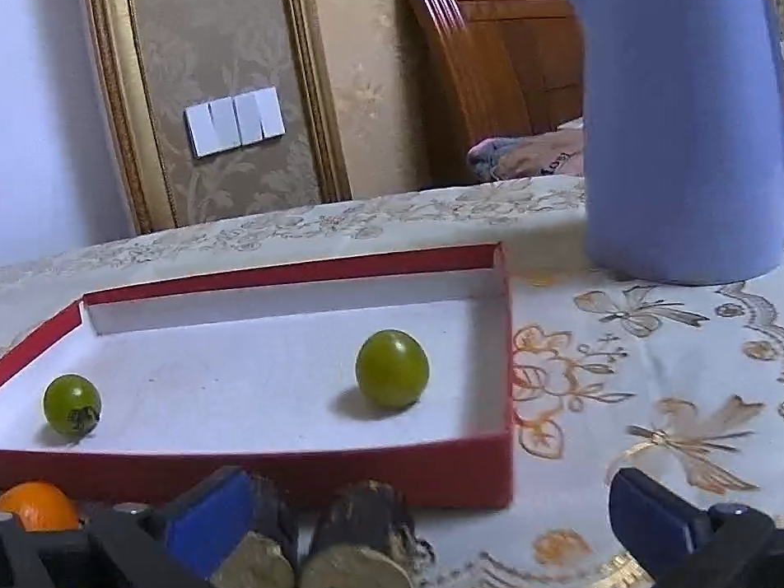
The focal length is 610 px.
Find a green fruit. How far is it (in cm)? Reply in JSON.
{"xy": [389, 362], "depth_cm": 27.2}
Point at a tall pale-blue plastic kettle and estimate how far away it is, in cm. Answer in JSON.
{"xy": [692, 158], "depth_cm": 33.4}
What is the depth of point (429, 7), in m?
1.117
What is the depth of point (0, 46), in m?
0.759
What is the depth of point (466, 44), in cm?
117.0
